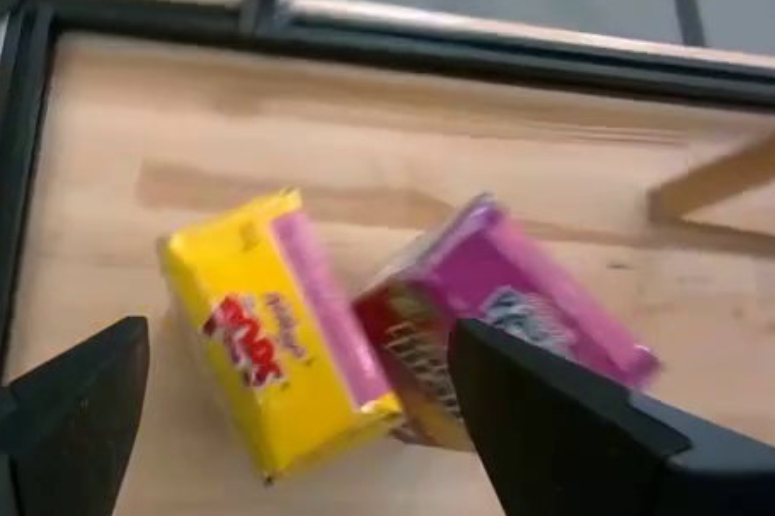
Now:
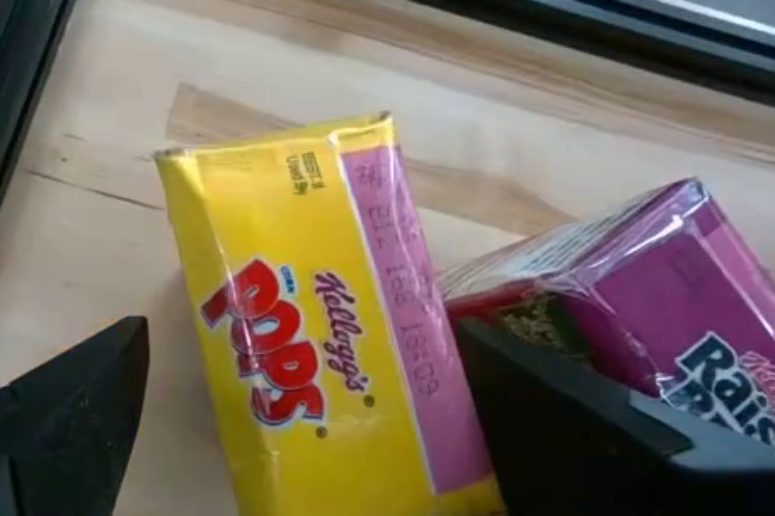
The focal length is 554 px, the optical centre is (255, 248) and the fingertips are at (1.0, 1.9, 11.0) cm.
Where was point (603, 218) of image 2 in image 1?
[444, 224]
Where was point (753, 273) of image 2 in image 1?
[526, 244]
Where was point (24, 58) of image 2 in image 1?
[18, 167]
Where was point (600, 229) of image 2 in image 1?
[438, 233]
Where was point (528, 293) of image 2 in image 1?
[396, 283]
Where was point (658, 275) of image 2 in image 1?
[469, 257]
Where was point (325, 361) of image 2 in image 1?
[280, 345]
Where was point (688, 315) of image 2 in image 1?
[490, 278]
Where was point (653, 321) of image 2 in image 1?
[468, 285]
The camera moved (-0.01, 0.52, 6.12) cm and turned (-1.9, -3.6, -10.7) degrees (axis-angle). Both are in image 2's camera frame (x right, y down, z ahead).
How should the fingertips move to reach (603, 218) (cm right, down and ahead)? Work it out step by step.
In image 1: (444, 224)
Lens distortion: small
Without the rotation = (444, 224) rotated by (1.9, 3.6, 10.7) degrees = (487, 245)
Shift in x = 487 − 603 = -116 px
Pixels from centre = 487 − 255 = 232 px
Depth = (focal length × move right − pixels from centre × move ahead) ÷ shift = (554 × (-0.01) − 232 × 6.12) ÷ (-116) = (-5.54 − 1419.84) ÷ (-116) = -1425.38 ÷ (-116) = 12.3 cm
Right of the camera = (x − centre x) × depth ÷ focal length = (603 − 255) × 12.3 ÷ 554 = 7.7 cm
Down from the camera = (y − centre y) × depth ÷ focal length = (218 − 248) × 12.3 ÷ 554 = -0.7 cm
Offset = (right, down, depth) − fingertips = (7.7, -0.7, 12.3) − (1.0, 1.9, 11.0) = (6.7, -2.6, 1.3) cm
Between the fingers? no
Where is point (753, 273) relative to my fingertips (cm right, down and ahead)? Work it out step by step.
In image 1: (526, 244)
Lens distortion: small
Without the rotation = (526, 244) rotated by (1.9, 3.6, 10.7) degrees = (568, 281)
Shift in x = 568 − 753 = -185 px
Pixels from centre = 568 − 255 = 313 px
Depth = (focal length × move right − pixels from centre × move ahead) ÷ shift = (554 × (-0.01) − 313 × 6.12) ÷ (-185) = (-5.54 − 1915.56) ÷ (-185) = -1921.1 ÷ (-185) = 10.4 cm
Right of the camera ≈ 9.5 cm
Down from the camera ≈ 0.5 cm
Offset = (right, down, depth) − fingertips = (9.5, 0.5, 10.4) − (1.0, 1.9, 11.0) = (8.5, -1.4, -0.6) cm
Between the fingers? no
